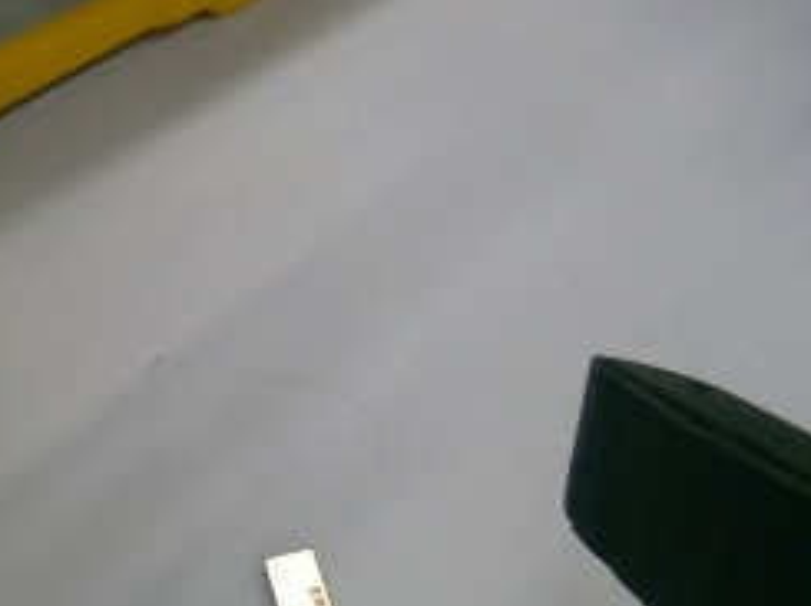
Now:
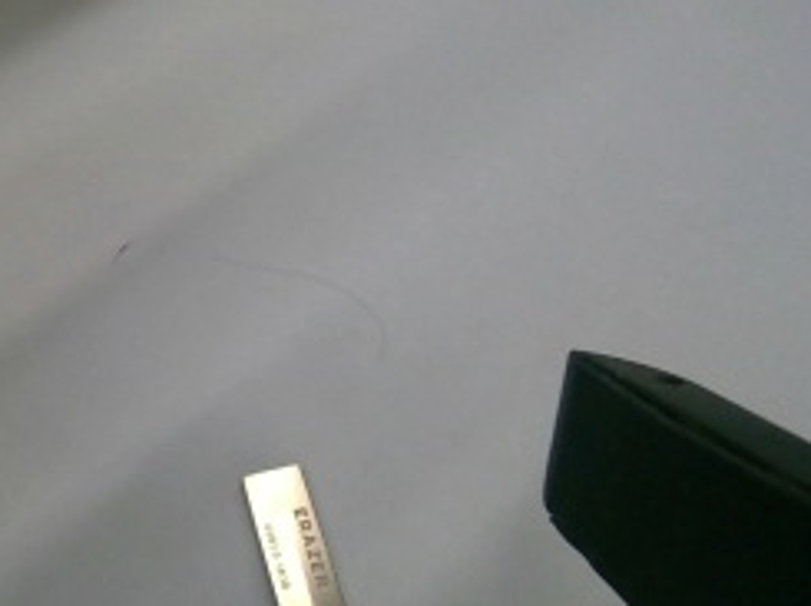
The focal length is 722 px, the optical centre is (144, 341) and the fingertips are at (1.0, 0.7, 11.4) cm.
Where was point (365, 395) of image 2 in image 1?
[370, 489]
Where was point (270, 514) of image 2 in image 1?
[288, 592]
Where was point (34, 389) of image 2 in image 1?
[77, 484]
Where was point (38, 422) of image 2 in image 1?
[81, 513]
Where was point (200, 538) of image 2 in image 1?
out of view
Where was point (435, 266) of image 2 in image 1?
[428, 376]
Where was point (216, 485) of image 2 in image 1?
[240, 568]
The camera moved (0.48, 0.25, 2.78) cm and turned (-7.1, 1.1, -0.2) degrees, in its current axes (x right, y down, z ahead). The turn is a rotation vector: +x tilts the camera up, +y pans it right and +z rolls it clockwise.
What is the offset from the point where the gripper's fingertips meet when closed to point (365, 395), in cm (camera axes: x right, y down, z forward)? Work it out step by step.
Same point in image 1: (370, 489)
Lens distortion: small
Without the rotation = (370, 489) rotated by (7.1, -1.1, 0.2) degrees = (351, 398)
Disparity in x = 351 - 365 = -14 px
Pixels from centre = 351 - 144 = 207 px
Depth = (focal length * move right - pixels from centre * move ahead) / disparity = (722 * 0.48 - 207 * 2.78) / (-14) = (346.56 - 575.46) / (-14) = -228.9 / (-14) = 16.4 cm
Right of the camera = (x - centre x) * depth / focal length = (365 - 144) * 16.4 / 722 = 5.0 cm
Down from the camera = (y - centre y) * depth / focal length = (395 - 341) * 16.4 / 722 = 1.2 cm
Offset = (right, down, depth) - fingertips = (5.0, 1.2, 16.4) - (1.0, 0.7, 11.4) = (4.0, 0.5, 5.0) cm
If I closed now, would that point be between the fingertips? no
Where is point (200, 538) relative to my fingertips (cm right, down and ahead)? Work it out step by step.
Same point in image 1: out of view, so can't triangulate
Depth by eye: about 14.2 cm
Right of the camera = (x - centre x) * depth / focal length = (200 - 144) * 14.2 / 722 = 1.1 cm
Down from the camera = (y - centre y) * depth / focal length = (538 - 341) * 14.2 / 722 = 3.9 cm
Offset = (right, down, depth) - fingertips = (1.1, 3.9, 14.2) - (1.0, 0.7, 11.4) = (0.1, 3.2, 2.8) cm
If I closed now, would that point be between the fingertips? no
